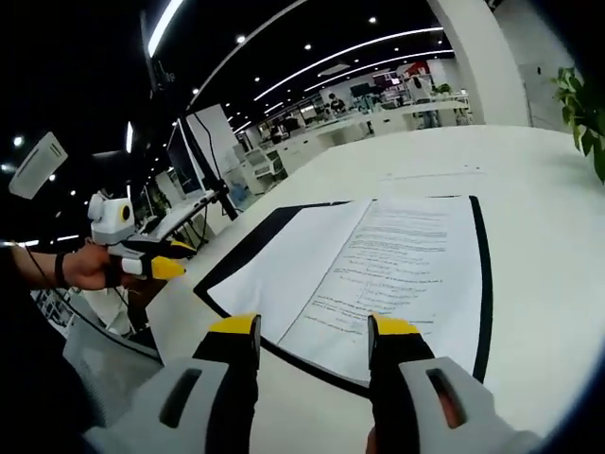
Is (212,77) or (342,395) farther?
(212,77)

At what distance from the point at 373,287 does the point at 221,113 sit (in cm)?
536.5

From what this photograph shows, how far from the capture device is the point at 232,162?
404.3 cm

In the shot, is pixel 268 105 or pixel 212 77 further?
pixel 268 105

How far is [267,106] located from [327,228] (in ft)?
19.56

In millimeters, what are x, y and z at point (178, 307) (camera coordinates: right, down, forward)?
(-281, 162, 337)

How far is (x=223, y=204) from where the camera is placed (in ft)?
2.28

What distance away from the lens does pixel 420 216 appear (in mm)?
268

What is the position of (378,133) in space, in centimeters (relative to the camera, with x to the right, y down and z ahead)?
(79.8, -114.1, 203.2)

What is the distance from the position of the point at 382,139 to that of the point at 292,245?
0.78m

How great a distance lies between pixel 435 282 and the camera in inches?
6.73

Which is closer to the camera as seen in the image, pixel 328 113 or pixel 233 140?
pixel 233 140

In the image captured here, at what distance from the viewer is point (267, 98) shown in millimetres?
4776

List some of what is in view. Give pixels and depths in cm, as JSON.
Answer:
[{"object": "printed page", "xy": [397, 265], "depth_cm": 21.4}]

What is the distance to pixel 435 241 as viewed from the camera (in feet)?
0.71

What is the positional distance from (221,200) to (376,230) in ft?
1.95

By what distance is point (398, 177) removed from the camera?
1.407 ft

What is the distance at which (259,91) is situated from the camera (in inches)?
177.68
